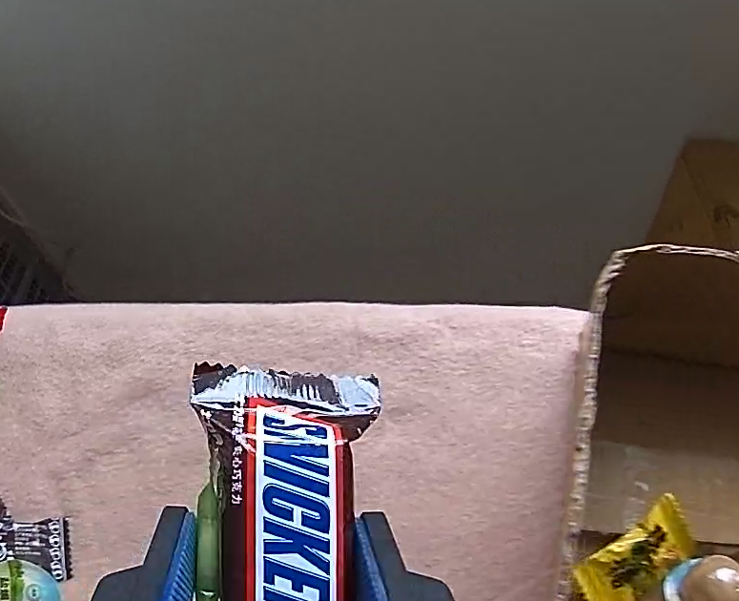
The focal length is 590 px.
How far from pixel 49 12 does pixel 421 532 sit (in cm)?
64.2

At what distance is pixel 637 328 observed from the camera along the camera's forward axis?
22.2 cm

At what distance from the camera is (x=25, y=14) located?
52.9cm

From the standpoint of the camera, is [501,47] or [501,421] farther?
[501,47]

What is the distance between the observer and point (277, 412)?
0.121 m

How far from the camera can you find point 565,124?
2.230 feet

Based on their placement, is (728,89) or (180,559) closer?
(180,559)

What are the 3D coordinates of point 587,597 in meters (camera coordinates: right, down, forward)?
(0.081, 0.099, 0.177)

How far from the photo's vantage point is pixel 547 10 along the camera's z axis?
0.551m

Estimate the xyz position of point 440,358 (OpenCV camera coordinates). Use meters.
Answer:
(0.030, 0.023, 0.244)

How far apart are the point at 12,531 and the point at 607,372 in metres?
0.257

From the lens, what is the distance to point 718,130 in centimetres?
64.9

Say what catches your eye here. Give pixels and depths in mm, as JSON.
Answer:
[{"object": "yellow candy", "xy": [631, 563], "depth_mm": 178}, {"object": "thin green packet", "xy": [209, 549], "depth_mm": 108}, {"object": "brown sweet", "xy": [717, 591], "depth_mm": 158}]

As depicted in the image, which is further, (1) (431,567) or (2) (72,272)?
(2) (72,272)

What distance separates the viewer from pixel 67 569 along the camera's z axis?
20.2 centimetres

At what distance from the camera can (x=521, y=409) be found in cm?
22.9

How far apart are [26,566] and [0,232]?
771 millimetres

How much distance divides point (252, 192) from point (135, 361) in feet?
1.881
